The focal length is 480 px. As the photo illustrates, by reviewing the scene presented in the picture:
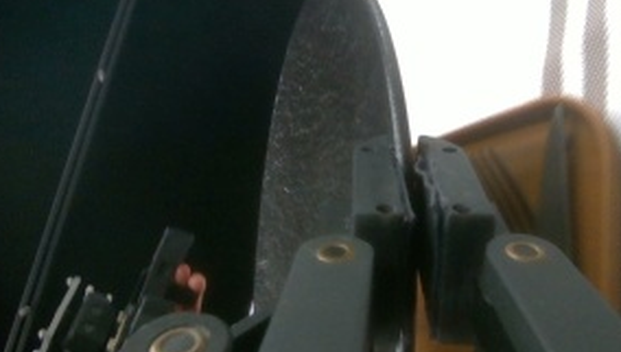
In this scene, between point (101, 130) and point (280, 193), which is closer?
point (280, 193)

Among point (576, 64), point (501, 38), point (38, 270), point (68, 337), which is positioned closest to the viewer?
point (576, 64)

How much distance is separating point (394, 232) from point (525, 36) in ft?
0.647

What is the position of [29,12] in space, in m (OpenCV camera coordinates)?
(-0.693, -0.409, 1.228)

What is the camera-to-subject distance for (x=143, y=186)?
1306 mm

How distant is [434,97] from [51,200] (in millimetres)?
1186

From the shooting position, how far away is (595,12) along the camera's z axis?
7.28 inches

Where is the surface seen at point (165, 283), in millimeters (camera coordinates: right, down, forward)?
(-125, 93, 439)

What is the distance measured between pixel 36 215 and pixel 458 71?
1.227 m

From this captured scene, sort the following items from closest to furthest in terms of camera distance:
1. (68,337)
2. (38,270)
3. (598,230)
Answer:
(598,230) < (68,337) < (38,270)

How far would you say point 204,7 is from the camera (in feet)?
4.416

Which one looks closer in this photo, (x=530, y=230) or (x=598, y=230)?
(x=598, y=230)

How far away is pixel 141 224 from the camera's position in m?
1.305

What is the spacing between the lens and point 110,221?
128.8cm

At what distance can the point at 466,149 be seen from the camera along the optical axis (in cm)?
25.1

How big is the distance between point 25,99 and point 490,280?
138.2 cm

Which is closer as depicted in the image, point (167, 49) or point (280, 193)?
point (280, 193)

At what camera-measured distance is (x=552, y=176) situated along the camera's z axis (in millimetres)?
178

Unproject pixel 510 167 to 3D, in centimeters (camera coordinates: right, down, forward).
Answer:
(9.3, -0.4, 21.3)

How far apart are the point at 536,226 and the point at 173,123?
1237 mm

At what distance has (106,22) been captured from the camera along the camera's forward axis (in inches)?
50.24

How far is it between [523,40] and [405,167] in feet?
0.581

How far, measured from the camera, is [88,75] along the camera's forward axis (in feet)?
4.158
